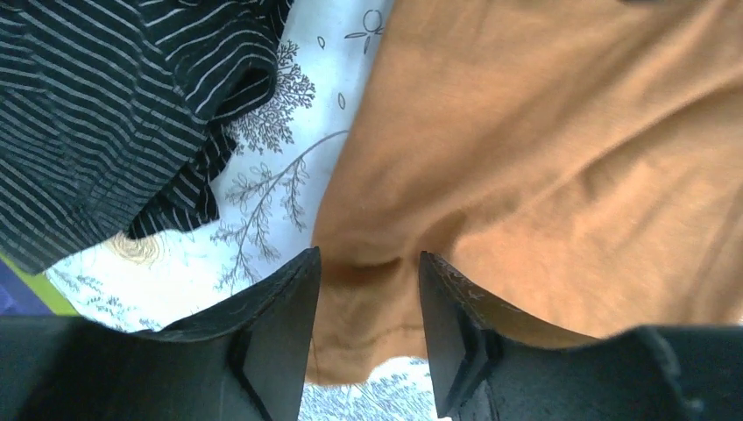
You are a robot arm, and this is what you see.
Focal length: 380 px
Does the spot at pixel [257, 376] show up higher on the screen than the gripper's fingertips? no
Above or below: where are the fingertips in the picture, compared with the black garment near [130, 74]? below
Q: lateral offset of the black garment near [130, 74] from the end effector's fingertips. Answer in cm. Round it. left 8
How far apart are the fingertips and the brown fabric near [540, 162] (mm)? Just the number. 72
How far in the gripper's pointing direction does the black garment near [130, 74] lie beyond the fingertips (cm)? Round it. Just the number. 3
